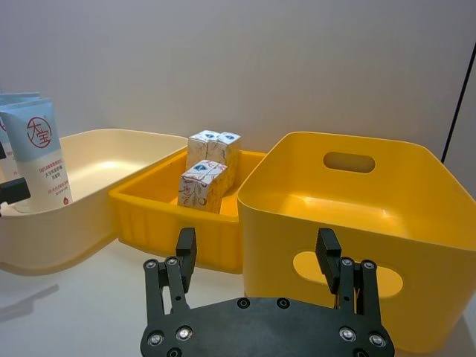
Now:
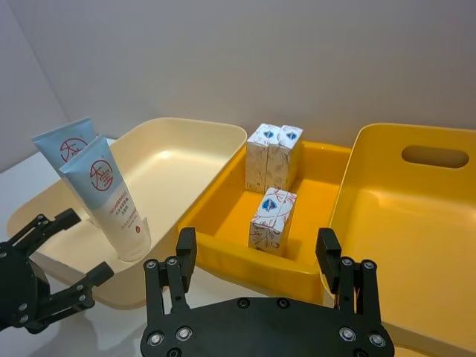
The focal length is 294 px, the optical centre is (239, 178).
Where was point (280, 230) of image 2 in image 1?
[207, 183]
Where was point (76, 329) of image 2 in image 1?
out of view
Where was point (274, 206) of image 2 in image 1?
[205, 168]
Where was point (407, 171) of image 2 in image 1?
[328, 176]
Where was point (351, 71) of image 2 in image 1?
[281, 87]
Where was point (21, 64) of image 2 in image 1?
out of view
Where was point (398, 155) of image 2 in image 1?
[320, 161]
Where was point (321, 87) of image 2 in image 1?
[257, 100]
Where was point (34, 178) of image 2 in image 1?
out of view
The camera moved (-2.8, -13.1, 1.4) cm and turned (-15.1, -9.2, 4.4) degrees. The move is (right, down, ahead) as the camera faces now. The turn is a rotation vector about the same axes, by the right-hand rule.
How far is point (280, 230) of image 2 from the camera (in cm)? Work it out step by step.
In image 1: (207, 183)
Lens distortion: small
Without the rotation = (207, 183) rotated by (15.1, 9.2, -4.4) degrees = (252, 105)
Shift in y = 105 − 230 = -125 px
Pixels from centre = 105 − 178 = -73 px
Depth = (focal length × move down − pixels from centre × move ahead) / shift = (294 × (-13.1) − (-73) × 1.4) / (-125) = (-3851.4 − (-102.2)) / (-125) = -3749.2 / (-125) = 30.0 cm
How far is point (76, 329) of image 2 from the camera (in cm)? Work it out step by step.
In image 1: out of view, so can't triangulate
Depth by eye ≈ 34.7 cm
